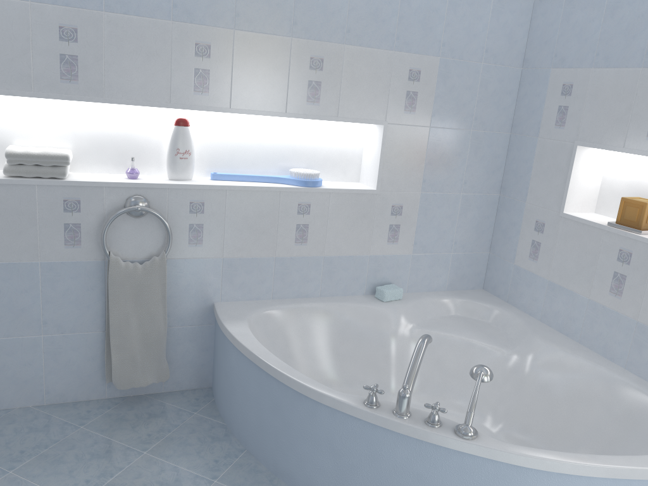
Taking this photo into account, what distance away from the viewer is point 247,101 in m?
2.44

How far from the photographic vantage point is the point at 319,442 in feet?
6.56

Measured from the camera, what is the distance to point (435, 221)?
2978mm

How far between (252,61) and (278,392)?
138 cm

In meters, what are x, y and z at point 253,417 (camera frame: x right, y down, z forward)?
(-0.28, 0.70, 2.25)

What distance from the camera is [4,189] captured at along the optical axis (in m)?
2.20

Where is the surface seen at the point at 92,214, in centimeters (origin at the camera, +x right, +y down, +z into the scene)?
(-97, -12, 234)

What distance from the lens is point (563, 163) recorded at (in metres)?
2.66

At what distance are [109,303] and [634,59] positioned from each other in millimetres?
2421

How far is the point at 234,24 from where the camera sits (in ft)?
7.68

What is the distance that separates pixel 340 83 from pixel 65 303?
155cm

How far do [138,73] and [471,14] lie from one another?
1589 millimetres

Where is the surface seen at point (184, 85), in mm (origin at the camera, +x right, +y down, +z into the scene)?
(-580, -653, 2332)

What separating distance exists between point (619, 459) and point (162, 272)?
72.7 inches

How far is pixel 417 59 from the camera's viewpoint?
2.68 meters

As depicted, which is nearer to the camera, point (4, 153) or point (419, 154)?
point (4, 153)

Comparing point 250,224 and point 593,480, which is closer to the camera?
point 593,480

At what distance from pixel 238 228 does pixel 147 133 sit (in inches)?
23.0

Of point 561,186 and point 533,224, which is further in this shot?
point 533,224

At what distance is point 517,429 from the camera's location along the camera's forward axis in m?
2.50

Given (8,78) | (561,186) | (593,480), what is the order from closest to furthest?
(593,480) < (8,78) < (561,186)

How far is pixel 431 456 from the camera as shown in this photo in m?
1.80

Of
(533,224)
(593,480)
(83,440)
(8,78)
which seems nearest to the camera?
(593,480)
